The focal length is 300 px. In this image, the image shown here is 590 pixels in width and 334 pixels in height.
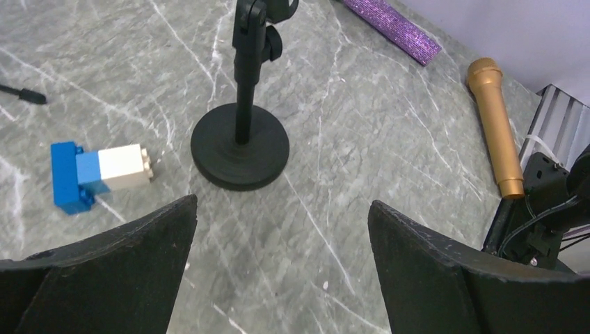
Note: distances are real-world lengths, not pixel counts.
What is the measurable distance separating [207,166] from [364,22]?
1.267ft

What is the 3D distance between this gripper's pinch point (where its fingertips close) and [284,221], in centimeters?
19.0

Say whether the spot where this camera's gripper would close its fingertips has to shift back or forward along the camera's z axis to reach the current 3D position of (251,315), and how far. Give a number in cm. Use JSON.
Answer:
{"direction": "forward", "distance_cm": 13.8}

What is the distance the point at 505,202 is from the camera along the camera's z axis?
0.409 m

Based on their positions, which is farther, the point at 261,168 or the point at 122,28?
the point at 122,28

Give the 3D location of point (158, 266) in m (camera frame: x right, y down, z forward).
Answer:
(-0.049, 0.035, 0.108)

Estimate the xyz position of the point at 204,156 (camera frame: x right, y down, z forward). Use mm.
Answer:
(-100, -14, 333)

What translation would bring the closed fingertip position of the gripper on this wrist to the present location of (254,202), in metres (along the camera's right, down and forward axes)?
(-0.039, 0.020, 0.188)

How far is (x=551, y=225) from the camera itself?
377 millimetres

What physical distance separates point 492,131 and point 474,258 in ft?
1.442

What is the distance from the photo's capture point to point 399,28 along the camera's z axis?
19.29 inches

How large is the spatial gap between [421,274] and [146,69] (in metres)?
0.409

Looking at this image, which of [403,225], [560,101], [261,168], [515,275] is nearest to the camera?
[515,275]

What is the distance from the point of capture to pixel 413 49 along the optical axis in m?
0.490

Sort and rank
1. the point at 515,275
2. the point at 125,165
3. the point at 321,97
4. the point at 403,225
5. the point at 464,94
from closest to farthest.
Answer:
1. the point at 515,275
2. the point at 403,225
3. the point at 125,165
4. the point at 321,97
5. the point at 464,94

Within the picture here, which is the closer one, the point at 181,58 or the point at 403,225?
the point at 403,225

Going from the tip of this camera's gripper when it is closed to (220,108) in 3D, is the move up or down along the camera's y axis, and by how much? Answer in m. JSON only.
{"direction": "up", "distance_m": 0.090}

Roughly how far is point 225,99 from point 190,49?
3.79 inches

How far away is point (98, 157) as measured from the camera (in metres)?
0.290

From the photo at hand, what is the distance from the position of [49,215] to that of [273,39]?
0.271 metres

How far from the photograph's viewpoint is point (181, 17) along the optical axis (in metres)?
0.438

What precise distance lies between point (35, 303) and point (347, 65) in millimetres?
470

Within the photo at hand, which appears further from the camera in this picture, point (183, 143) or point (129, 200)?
point (183, 143)

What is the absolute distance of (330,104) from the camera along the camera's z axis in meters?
0.424

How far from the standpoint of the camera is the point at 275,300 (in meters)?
0.297

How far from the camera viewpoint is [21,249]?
27.2 centimetres

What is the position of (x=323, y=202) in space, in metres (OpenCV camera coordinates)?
(0.034, 0.039, 0.355)
